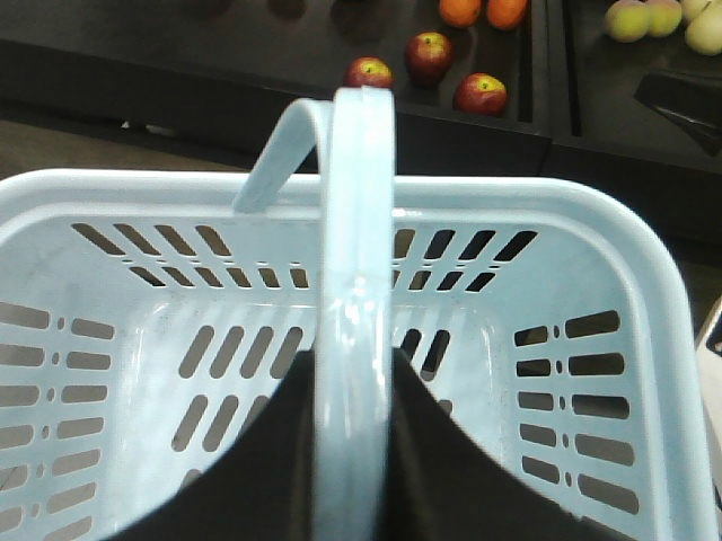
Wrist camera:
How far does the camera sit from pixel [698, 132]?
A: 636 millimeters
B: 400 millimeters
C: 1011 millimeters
B
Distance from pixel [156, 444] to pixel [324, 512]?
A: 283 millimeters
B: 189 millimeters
A
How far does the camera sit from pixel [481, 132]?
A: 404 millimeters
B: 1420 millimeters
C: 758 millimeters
C
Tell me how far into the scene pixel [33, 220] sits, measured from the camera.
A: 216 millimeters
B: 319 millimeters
A
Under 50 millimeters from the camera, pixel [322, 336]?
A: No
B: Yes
A
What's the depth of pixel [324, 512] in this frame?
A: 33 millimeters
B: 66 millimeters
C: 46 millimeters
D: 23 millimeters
B
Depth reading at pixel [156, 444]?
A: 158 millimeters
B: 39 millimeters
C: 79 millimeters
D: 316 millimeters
D
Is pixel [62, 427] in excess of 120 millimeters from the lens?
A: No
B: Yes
B
